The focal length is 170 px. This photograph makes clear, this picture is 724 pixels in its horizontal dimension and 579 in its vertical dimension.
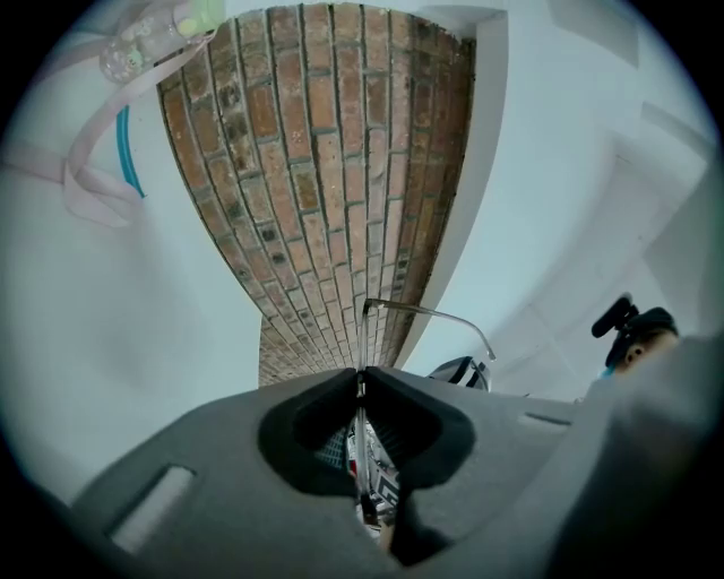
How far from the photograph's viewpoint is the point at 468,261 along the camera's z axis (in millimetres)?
499

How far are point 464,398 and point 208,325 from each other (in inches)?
18.11

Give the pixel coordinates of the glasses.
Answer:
(424, 313)

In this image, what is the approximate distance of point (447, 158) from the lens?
39.4cm

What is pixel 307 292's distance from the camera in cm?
60.7

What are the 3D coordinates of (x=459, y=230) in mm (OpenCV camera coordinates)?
(296, -176, 461)

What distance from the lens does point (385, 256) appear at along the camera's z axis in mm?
600

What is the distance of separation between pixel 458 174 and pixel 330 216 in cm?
41.7

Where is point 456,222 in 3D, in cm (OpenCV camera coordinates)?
(28.9, -20.3, 46.4)

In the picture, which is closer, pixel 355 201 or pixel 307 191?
pixel 307 191

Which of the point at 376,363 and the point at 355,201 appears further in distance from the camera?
the point at 376,363

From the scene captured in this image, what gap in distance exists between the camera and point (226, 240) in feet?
1.24

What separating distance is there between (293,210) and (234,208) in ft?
0.48

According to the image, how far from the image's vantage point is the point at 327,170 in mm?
347

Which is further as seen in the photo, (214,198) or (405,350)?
(405,350)

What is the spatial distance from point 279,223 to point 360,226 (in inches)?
8.80

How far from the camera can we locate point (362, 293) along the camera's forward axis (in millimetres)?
712

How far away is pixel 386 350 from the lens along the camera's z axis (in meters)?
1.30
